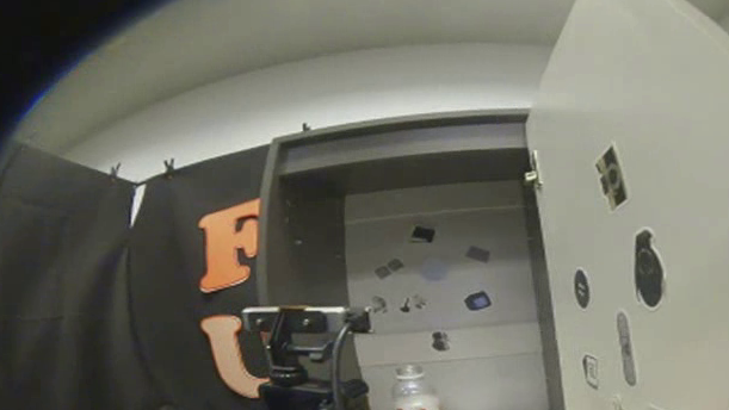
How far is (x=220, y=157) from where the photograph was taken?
1.367 m

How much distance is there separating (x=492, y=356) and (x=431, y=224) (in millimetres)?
372

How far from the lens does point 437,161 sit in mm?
628

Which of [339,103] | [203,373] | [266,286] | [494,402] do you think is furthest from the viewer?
[339,103]

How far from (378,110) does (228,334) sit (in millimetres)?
1068

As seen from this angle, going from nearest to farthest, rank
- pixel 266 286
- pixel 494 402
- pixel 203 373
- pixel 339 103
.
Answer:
pixel 266 286 → pixel 494 402 → pixel 203 373 → pixel 339 103

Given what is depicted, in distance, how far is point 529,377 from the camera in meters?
0.703

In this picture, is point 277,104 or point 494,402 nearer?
point 494,402

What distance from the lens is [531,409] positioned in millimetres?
674

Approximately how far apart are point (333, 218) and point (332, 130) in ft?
0.920

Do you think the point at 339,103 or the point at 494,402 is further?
the point at 339,103

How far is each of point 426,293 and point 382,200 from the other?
267 mm

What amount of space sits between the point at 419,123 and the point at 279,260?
309mm

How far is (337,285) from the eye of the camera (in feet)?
2.602

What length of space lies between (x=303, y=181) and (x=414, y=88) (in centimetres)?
111.0

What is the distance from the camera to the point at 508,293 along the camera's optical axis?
0.780m

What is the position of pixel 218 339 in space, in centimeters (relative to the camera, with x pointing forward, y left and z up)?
(105.9, 48.3, -40.8)

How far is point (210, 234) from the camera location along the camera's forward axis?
1217mm

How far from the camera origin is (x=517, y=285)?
2.565 feet

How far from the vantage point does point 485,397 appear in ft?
2.332

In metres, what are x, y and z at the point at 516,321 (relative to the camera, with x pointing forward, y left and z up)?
(0.756, -0.334, -0.293)

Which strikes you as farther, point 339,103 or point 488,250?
point 339,103

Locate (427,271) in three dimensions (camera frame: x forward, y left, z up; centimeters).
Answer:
(83.5, -14.2, -16.9)
